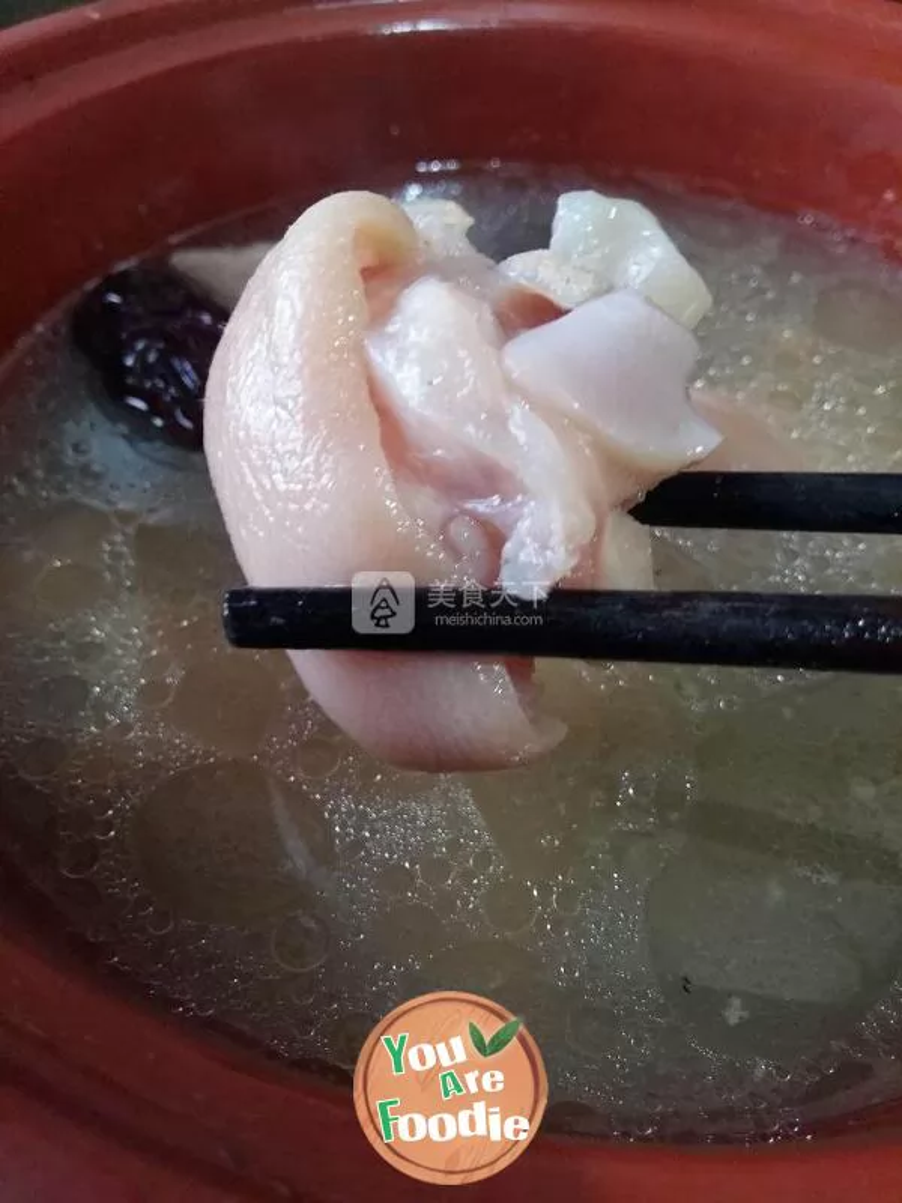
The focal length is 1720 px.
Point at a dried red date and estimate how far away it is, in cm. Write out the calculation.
Location: (152, 346)
Edges: (118, 272), (199, 448)
Size in pixels = sqrt((199 - 118)**2 + (448 - 272)**2) = 194 px
Actual size ~ 2.7 cm
Depth = focal length * actual size / size in pixels = 1720 * 2.7 / 194 = 23.9 cm
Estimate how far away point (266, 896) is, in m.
0.197
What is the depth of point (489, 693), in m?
0.176
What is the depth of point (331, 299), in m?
0.176
